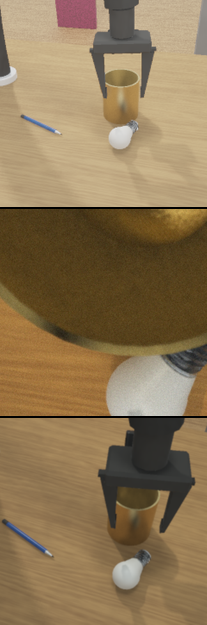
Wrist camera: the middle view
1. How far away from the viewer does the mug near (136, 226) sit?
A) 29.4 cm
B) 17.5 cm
B) 17.5 cm
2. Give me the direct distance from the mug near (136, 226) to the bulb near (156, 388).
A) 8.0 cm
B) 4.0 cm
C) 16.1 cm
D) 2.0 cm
A) 8.0 cm
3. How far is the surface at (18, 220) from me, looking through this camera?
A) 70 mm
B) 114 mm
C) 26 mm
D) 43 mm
B) 114 mm
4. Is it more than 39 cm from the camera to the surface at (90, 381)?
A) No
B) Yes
A) No
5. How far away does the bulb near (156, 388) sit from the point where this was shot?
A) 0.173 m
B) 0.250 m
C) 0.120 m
A) 0.173 m
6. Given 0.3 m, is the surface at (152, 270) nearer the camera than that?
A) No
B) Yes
B) Yes
